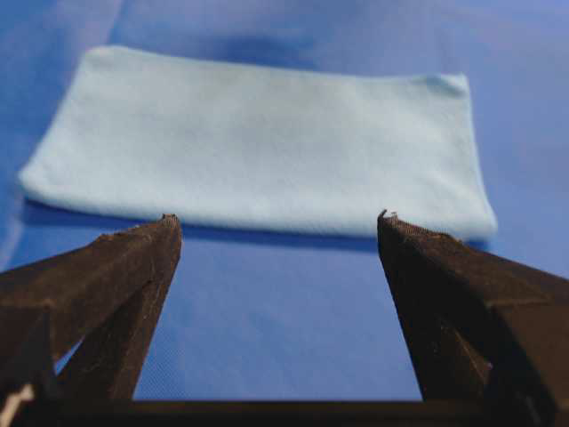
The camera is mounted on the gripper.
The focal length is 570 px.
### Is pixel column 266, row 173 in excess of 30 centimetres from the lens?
yep

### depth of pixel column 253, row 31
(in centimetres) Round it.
about 45 centimetres

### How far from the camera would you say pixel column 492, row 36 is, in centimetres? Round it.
about 46 centimetres

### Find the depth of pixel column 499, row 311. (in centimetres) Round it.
about 9 centimetres

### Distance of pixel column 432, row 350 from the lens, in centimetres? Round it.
about 13 centimetres

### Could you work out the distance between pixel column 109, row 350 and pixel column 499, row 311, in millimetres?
about 85 millimetres

